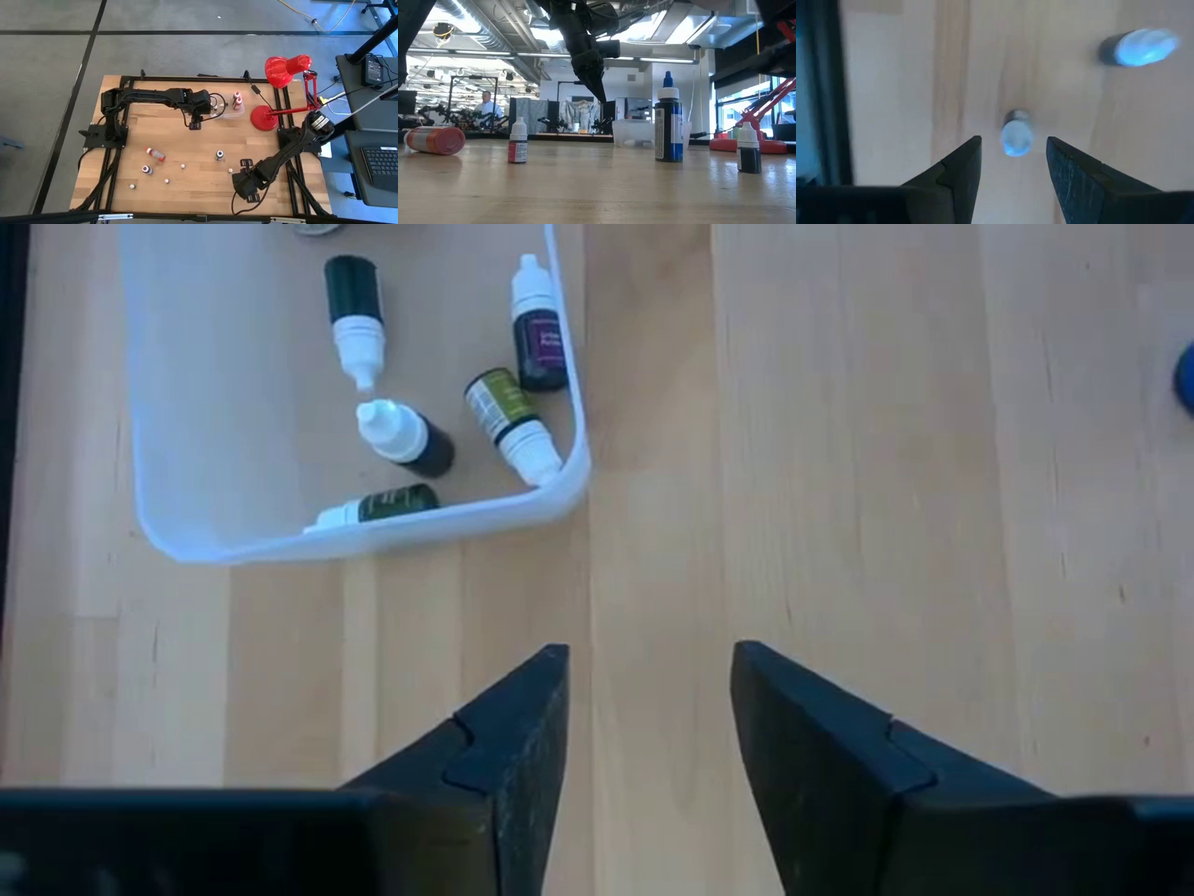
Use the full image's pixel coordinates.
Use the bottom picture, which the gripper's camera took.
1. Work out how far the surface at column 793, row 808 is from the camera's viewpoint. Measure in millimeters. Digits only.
83
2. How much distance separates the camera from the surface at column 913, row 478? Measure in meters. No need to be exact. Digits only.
0.20
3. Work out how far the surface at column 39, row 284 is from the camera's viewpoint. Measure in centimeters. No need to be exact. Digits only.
26
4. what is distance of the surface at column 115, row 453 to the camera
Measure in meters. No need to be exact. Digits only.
0.25
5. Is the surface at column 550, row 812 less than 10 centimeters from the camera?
Yes
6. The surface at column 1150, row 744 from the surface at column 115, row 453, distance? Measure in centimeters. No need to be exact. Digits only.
39
